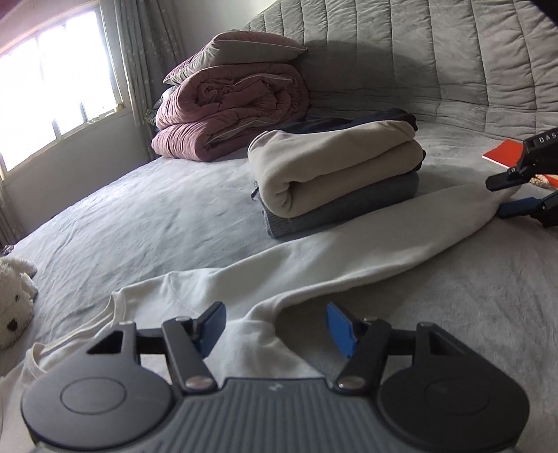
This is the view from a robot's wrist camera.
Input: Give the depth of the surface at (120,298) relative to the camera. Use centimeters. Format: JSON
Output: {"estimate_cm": 23.5}
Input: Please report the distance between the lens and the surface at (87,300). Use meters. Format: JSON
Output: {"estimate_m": 0.272}
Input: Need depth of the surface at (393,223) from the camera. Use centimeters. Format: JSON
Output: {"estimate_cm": 22.5}
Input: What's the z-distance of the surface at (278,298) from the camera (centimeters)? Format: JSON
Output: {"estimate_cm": 17.3}
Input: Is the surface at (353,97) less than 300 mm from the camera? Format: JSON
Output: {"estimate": false}
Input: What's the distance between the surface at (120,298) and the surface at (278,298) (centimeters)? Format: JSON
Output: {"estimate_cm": 17.6}
